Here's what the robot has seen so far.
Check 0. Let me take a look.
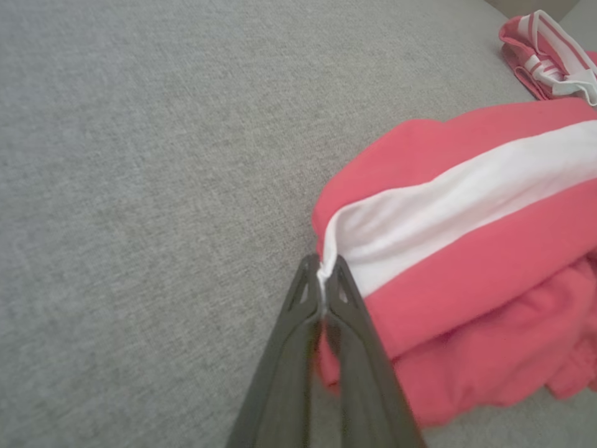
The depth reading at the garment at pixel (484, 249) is 9.2 centimetres.
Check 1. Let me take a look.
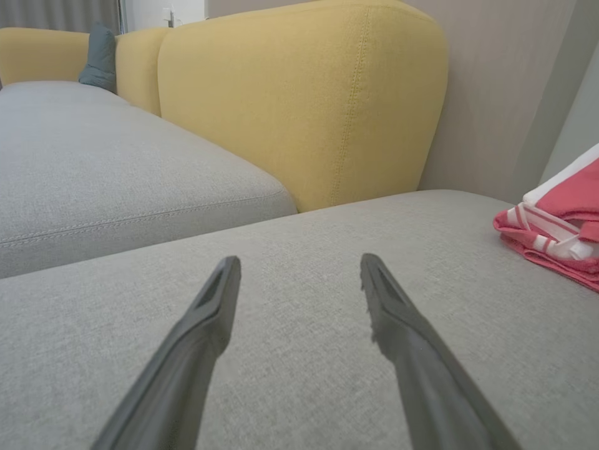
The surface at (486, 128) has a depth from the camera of 64.3 centimetres.
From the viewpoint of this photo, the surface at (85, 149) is 55.5 centimetres away.
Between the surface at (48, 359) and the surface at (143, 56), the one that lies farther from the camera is the surface at (143, 56).
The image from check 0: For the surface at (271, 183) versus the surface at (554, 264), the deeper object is the surface at (271, 183).
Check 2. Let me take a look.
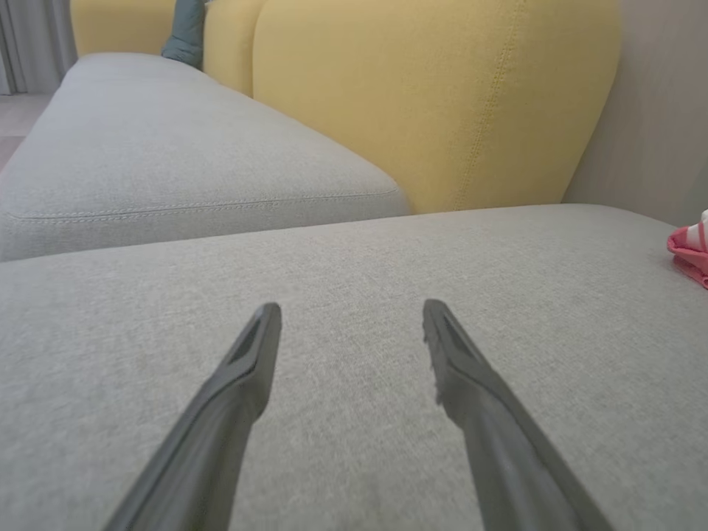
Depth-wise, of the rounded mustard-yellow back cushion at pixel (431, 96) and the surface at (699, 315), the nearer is the surface at (699, 315).
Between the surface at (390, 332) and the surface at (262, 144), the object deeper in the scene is the surface at (262, 144).
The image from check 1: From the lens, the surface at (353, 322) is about 20.0 centimetres away.
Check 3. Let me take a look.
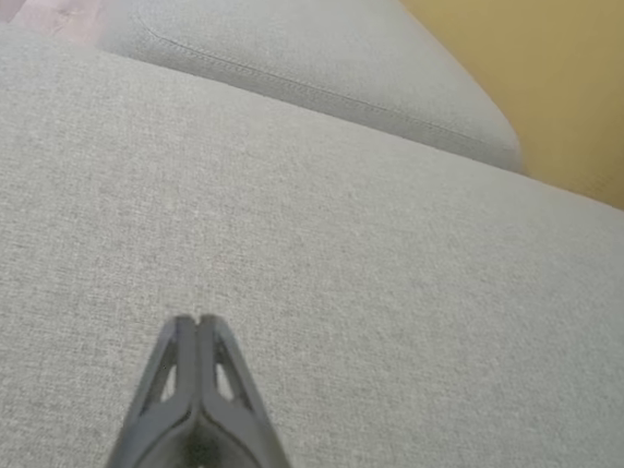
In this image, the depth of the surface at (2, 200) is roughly 22.0 centimetres.
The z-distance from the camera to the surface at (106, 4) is 157.6 centimetres.
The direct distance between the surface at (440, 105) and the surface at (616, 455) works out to 53.3 centimetres.
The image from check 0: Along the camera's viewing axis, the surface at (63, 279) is 8.8 centimetres out.
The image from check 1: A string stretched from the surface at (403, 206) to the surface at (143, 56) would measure 146.1 centimetres.
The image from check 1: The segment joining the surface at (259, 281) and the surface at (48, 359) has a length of 13.5 centimetres.
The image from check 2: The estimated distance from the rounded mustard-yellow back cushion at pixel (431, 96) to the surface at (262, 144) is 28.2 centimetres.
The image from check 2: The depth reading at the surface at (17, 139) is 162.9 centimetres.
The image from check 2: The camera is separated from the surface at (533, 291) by 24.6 centimetres.
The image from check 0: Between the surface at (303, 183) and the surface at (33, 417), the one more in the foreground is the surface at (33, 417).
